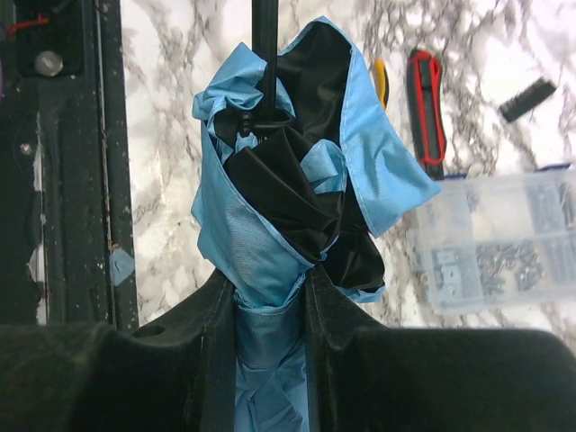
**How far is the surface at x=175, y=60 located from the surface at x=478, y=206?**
0.391 m

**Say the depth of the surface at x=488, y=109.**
0.428 m

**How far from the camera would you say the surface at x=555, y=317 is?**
0.390 m

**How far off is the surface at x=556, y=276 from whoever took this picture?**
0.391 m

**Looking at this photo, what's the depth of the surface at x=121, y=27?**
0.420 m

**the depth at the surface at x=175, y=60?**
0.414 m

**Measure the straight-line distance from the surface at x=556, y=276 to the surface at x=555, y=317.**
0.045 m

